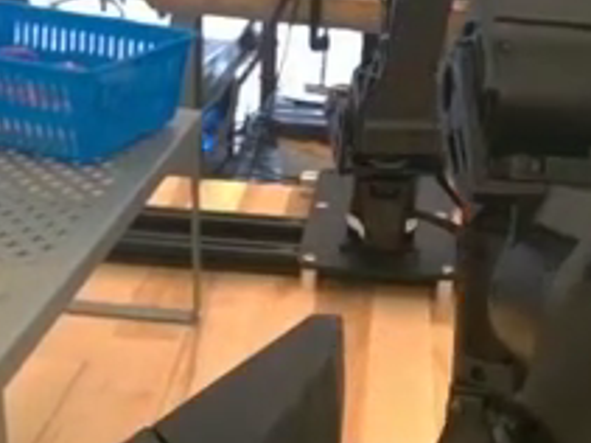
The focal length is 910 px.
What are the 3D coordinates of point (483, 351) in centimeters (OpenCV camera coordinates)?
(6.8, 4.7, 32.4)

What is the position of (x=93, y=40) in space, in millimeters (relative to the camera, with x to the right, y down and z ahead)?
(-120, -110, 572)

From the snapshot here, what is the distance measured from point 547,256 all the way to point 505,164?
47 millimetres

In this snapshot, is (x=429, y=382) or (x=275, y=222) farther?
(x=275, y=222)

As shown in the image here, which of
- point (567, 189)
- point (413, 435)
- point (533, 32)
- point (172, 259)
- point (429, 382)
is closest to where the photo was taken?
point (567, 189)

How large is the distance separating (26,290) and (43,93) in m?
0.145

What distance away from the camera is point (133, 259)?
0.749m

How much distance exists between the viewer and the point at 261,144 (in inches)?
111.94

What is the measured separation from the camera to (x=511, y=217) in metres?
0.298

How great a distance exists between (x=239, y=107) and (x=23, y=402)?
2.484 m

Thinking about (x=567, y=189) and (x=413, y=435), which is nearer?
(x=567, y=189)

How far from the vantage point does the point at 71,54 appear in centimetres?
58.5

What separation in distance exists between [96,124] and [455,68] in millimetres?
236

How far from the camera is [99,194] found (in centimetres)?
47.2

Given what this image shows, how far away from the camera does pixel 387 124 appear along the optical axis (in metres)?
0.655

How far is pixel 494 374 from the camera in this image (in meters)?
0.318

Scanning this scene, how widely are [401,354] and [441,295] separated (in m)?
0.093

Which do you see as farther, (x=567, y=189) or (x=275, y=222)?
(x=275, y=222)

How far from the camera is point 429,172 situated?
694 millimetres

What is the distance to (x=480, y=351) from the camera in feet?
1.063

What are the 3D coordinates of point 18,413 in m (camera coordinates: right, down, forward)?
(-0.160, 0.112, 0.565)

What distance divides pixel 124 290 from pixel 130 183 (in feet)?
0.758

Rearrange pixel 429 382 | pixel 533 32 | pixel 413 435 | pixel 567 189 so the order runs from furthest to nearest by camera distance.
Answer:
pixel 429 382 > pixel 413 435 > pixel 533 32 > pixel 567 189
